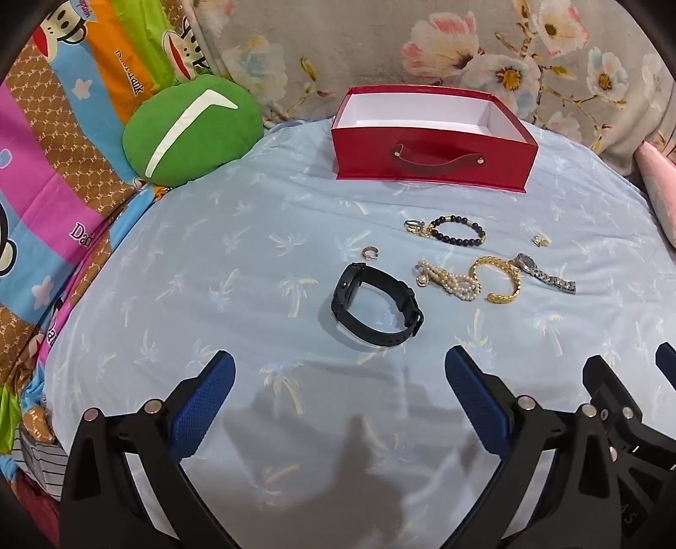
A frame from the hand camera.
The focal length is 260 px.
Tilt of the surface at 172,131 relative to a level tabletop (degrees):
57
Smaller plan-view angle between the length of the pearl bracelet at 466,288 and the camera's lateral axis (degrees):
34
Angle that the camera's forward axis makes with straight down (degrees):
41
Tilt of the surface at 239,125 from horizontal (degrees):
75
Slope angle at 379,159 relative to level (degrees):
83
